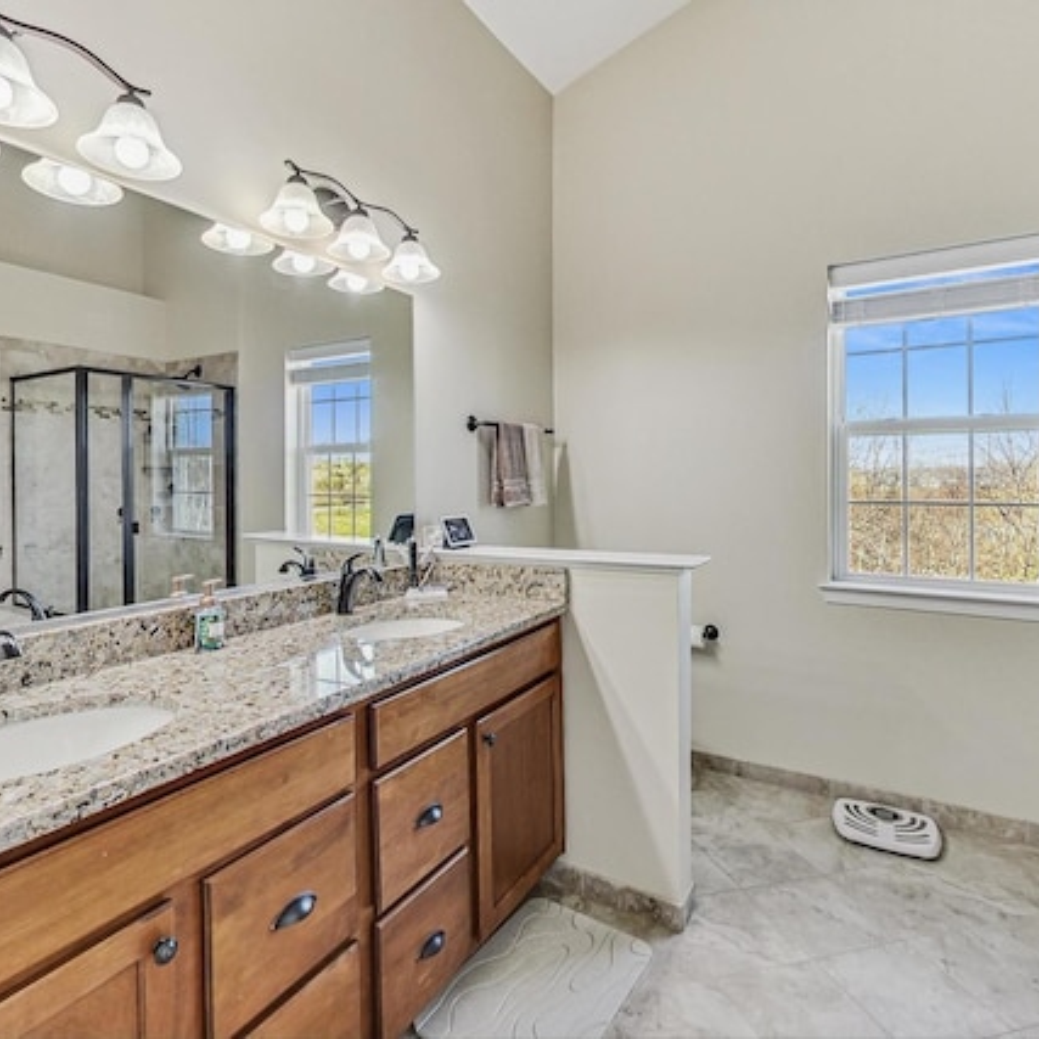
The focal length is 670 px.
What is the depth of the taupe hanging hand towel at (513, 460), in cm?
280.2
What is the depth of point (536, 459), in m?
2.973
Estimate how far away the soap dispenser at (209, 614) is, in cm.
157.7
